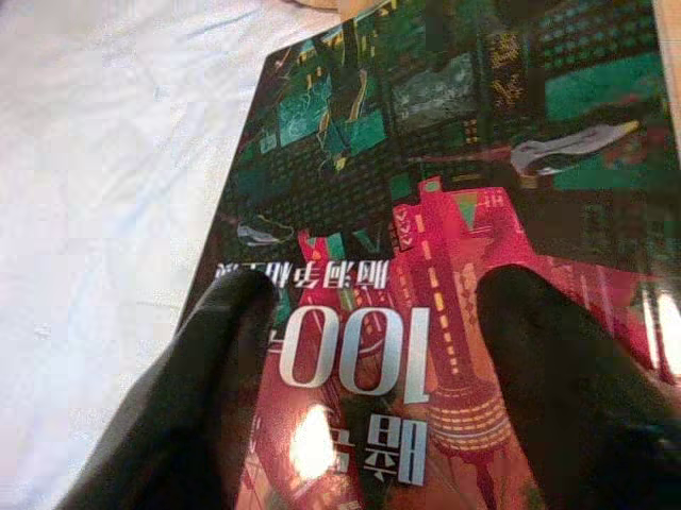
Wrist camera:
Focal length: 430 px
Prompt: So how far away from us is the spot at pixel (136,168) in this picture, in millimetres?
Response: 229 mm or so.

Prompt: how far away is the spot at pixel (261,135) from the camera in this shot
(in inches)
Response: 7.1 in, roughly.

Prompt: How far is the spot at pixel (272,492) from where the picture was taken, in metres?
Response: Looks like 0.108 m.

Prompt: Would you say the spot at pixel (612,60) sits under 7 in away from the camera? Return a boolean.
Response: True

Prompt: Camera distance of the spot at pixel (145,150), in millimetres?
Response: The depth is 234 mm.

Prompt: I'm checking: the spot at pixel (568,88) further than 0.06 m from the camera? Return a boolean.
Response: True

